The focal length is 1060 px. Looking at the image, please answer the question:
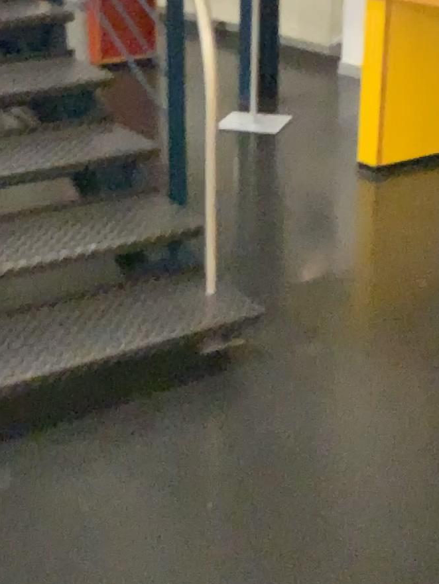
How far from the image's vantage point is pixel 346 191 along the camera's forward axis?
4.44 m

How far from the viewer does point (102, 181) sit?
3.60 metres

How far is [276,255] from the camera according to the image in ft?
12.3

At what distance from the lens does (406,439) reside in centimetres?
271

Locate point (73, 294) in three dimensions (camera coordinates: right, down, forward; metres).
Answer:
(-0.44, 0.01, 3.19)

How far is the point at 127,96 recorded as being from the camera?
354cm

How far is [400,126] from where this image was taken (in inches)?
183

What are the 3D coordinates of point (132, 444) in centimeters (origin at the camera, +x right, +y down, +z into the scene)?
(-22, 37, 267)

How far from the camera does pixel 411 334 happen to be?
3243 millimetres

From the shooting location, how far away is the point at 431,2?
13.6 ft

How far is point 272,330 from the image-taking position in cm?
325

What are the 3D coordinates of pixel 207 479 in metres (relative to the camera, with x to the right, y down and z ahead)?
(-0.03, 0.43, 2.54)
